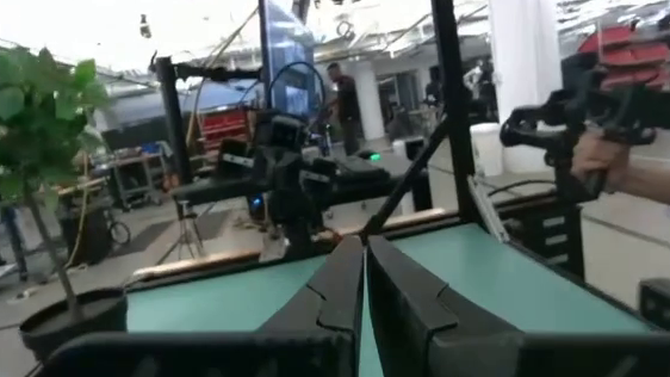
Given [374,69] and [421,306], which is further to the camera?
[374,69]

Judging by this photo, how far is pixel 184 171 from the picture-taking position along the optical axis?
3.994 ft

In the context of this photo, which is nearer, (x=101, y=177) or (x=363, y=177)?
(x=363, y=177)

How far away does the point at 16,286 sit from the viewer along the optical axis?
3818mm

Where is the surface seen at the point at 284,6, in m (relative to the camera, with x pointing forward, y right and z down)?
(1.181, -0.157, -0.561)

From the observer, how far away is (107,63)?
4.526m

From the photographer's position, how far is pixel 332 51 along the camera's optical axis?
16.230 ft

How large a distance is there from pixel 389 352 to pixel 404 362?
1.0 centimetres

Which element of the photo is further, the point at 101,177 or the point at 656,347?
the point at 101,177

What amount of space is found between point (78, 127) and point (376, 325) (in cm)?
45.2

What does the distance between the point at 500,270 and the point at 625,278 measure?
2.098 metres

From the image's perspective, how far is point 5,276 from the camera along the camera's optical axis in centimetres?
390.7

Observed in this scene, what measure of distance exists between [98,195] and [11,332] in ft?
8.095

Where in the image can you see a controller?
(584, 112)

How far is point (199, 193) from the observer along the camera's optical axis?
1161mm

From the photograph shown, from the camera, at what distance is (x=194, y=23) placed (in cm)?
455.5

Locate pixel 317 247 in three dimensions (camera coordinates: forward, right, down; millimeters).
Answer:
(799, -36, 122)

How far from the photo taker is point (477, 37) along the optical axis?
4768 mm
